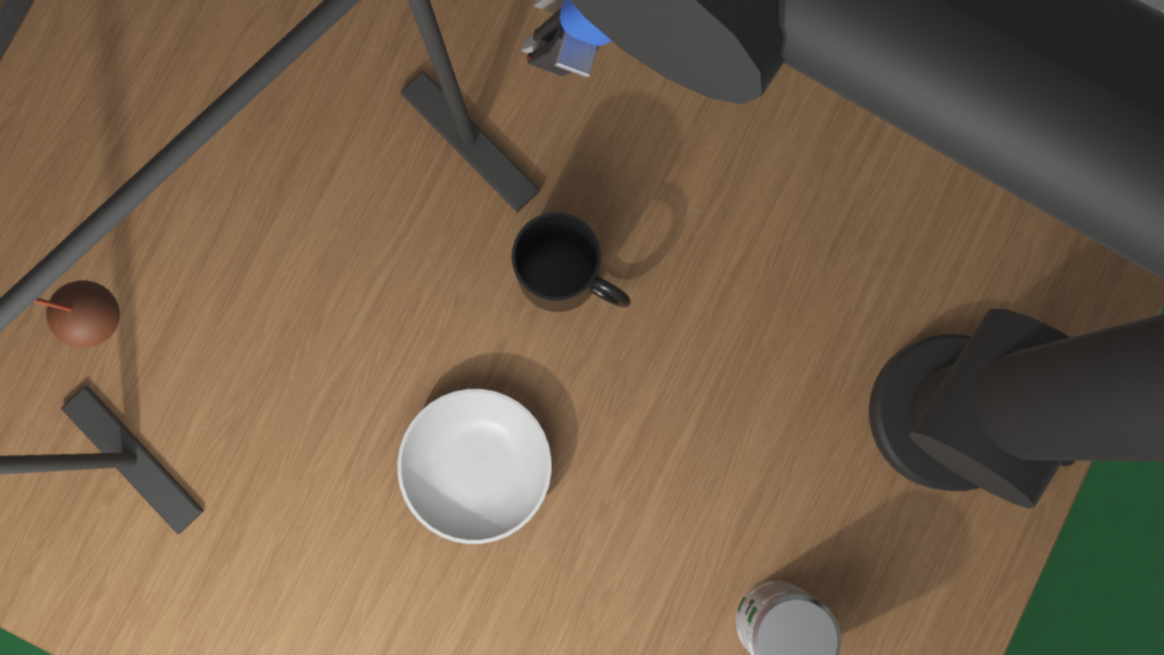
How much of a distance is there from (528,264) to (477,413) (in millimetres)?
147

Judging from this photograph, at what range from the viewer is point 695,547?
1.098 meters

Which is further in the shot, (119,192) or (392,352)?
(392,352)

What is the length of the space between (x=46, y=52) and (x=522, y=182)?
47.4cm

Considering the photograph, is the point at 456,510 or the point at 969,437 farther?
the point at 456,510

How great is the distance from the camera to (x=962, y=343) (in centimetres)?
108.2

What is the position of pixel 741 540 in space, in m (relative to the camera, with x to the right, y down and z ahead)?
(0.147, 0.197, 1.099)

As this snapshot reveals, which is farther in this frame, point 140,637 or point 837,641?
point 140,637

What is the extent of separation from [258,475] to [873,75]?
2.620 feet

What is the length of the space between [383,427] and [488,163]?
0.266m

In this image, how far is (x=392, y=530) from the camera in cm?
109.9

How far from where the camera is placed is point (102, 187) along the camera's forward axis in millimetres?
1129

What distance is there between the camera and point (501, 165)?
3.674ft

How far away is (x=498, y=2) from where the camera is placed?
3.764ft

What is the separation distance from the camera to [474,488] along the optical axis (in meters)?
1.099

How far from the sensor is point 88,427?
1.095 metres

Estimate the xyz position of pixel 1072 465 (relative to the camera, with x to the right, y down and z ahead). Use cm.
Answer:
(45.5, 12.9, 110.7)
